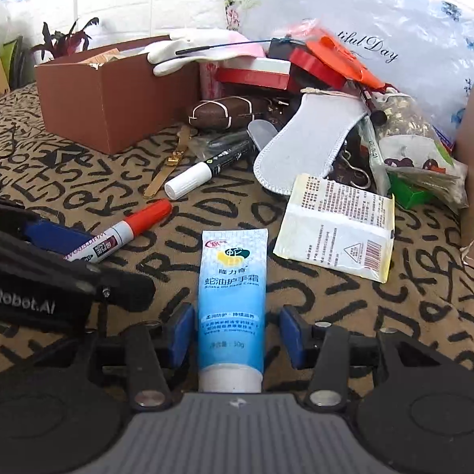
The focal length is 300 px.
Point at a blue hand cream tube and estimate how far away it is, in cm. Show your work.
Location: (232, 282)
Endpoints: (198, 309), (265, 311)
Span in pixels = √((265 - 198)² + (311 - 309)²) = 67 px
True span ≈ 3.0 cm
Distance from the camera = focal length · true span / span in pixels = 300 · 3.0 / 67 = 13.4 cm
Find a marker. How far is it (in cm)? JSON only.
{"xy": [108, 242], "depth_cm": 18.9}
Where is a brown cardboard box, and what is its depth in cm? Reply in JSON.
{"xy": [112, 105], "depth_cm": 27.2}
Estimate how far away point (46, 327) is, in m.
0.08
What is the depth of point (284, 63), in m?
0.30
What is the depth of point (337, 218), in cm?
20.6
